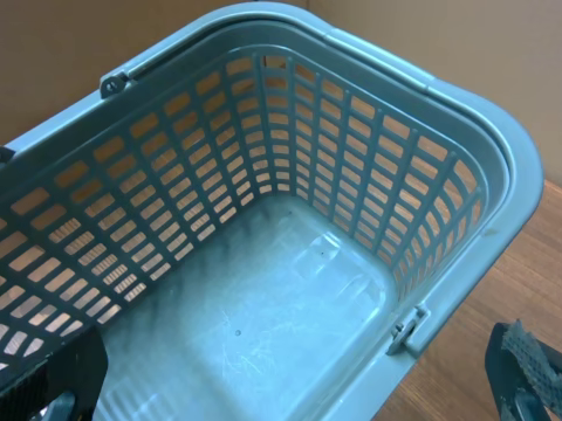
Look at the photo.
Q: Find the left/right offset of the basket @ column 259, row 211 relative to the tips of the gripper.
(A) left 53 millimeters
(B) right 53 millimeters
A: (A)
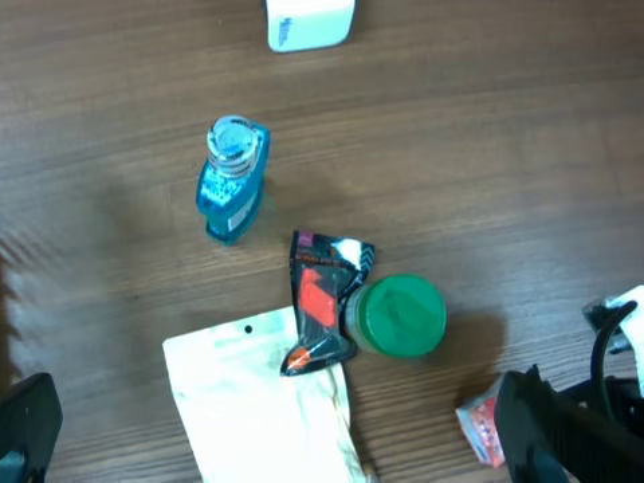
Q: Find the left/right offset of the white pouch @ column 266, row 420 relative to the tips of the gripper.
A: Left 11 millimeters.
